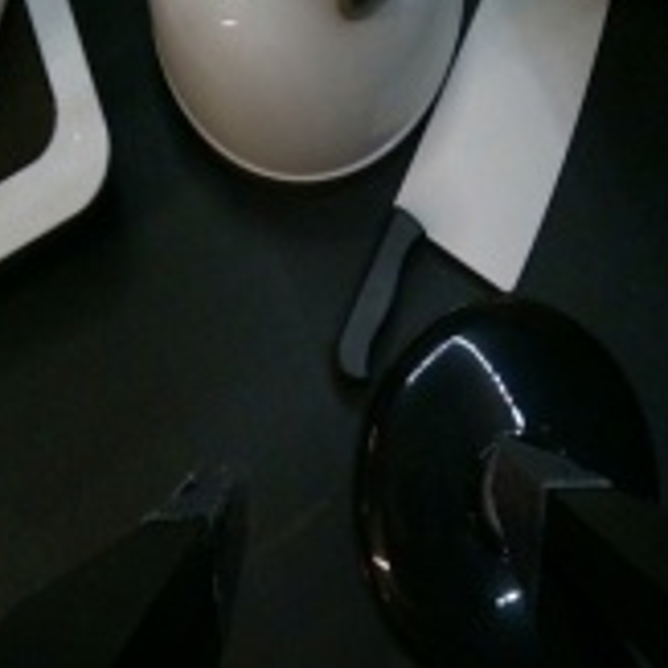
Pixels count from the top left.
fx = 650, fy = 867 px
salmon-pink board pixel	not in this picture
pixel (420, 284) camera distance	23.3 centimeters
glossy black lid (x, y)	(432, 514)
cleaver pixel	(518, 88)
